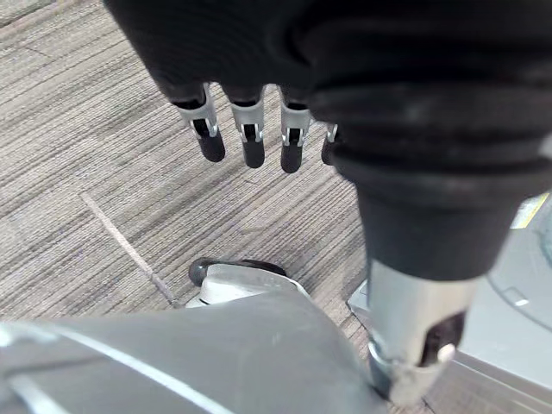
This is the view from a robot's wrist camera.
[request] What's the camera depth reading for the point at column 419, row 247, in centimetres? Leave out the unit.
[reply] 6.3
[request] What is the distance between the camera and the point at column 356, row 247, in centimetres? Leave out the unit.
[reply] 58.6
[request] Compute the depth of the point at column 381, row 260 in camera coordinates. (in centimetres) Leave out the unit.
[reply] 7.1
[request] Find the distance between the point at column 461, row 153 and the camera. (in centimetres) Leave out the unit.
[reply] 4.1
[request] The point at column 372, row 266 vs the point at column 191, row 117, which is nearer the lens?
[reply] point at column 372, row 266
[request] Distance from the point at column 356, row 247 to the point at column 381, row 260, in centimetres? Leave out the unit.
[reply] 53.6
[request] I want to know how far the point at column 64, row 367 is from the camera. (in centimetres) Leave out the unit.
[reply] 14.1
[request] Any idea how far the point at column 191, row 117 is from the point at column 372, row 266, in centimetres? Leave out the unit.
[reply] 11.7
